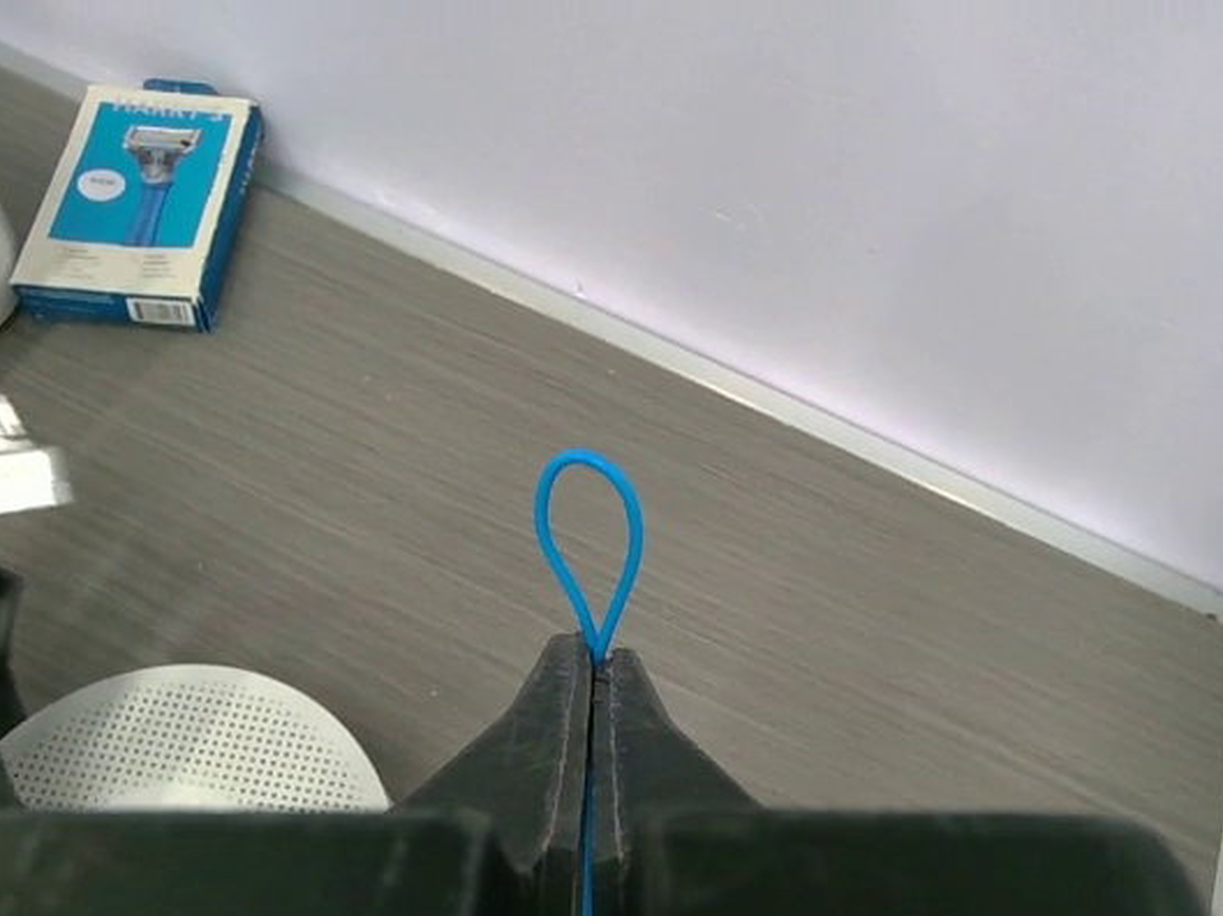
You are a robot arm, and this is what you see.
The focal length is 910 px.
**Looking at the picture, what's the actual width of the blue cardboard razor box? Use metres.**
approximately 0.118 metres

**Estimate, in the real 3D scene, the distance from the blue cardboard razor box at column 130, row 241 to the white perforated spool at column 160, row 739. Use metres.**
approximately 0.350 metres

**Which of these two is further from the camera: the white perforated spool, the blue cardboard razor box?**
the blue cardboard razor box

